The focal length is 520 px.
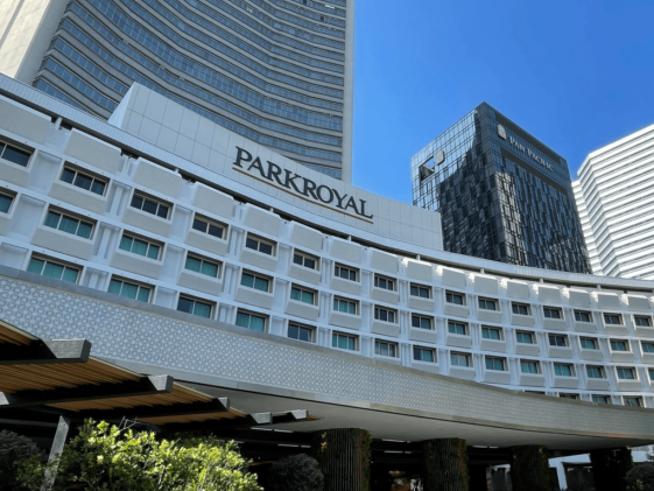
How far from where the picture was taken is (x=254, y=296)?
1453 inches

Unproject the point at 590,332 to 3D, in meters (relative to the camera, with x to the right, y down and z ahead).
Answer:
(25.75, 8.56, 47.43)

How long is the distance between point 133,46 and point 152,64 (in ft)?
10.4

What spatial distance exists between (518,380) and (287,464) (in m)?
30.8

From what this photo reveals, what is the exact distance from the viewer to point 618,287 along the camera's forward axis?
50940 mm

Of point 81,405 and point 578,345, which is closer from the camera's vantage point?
point 81,405

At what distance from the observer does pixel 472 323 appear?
44.6 metres

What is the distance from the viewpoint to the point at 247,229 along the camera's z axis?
38.1 meters

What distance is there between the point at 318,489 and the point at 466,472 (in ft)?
35.2

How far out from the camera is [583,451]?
115ft

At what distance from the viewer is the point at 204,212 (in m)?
36.7

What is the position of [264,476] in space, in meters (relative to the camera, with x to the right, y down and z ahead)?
(-2.18, 8.71, 20.46)

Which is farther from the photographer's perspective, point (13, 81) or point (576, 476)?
point (576, 476)

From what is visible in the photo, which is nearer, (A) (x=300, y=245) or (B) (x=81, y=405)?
(B) (x=81, y=405)

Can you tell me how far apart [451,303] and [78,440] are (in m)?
38.4

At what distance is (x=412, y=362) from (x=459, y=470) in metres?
15.5

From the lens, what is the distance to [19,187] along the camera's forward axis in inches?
1222

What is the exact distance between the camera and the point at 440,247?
49.7 meters

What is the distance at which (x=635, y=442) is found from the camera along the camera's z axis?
30887 millimetres

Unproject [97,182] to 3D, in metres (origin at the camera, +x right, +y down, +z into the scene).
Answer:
(-13.56, -3.86, 34.01)

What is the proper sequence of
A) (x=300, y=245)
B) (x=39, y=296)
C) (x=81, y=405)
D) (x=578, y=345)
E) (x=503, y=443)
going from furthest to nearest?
(x=578, y=345) → (x=300, y=245) → (x=503, y=443) → (x=39, y=296) → (x=81, y=405)

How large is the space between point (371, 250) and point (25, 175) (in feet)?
77.7

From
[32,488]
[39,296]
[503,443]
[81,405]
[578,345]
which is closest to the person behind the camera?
[32,488]
